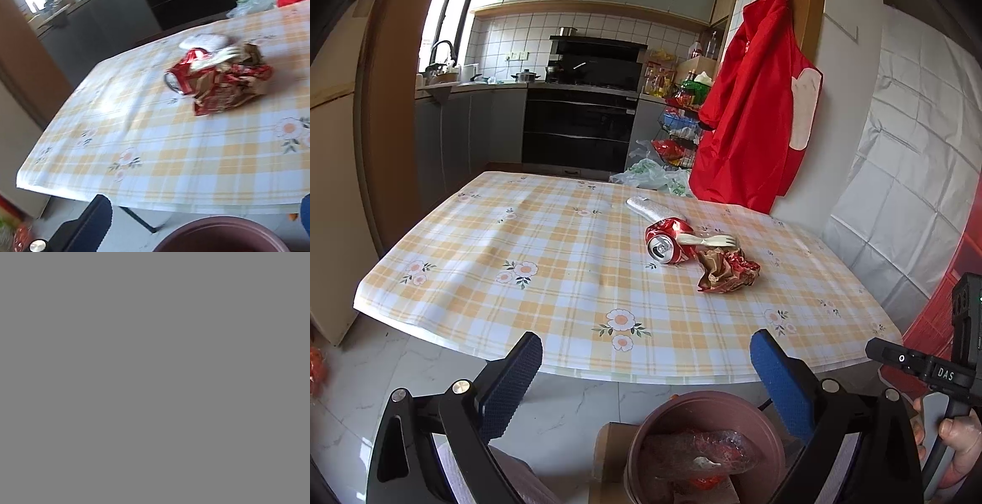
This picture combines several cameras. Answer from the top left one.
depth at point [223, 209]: 26.0 cm
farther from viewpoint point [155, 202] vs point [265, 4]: point [265, 4]
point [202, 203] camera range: 27.5 cm
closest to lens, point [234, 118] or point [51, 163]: point [234, 118]
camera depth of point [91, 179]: 42.5 cm
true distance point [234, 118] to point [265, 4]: 105.4 cm
